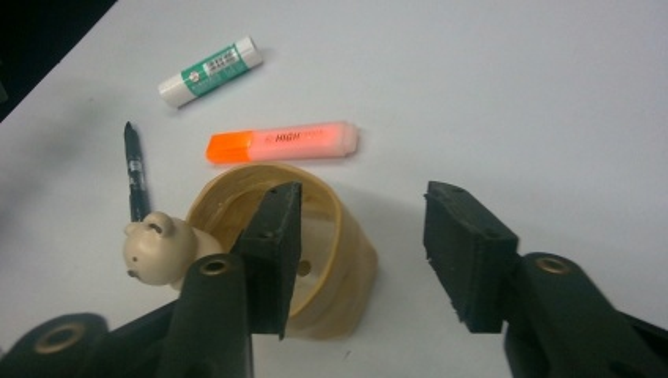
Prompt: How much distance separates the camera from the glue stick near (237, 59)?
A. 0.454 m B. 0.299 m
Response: B

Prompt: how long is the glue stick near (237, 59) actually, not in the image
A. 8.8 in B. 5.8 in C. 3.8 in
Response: C

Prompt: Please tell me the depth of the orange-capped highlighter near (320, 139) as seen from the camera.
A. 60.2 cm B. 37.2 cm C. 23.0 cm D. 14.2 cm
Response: C

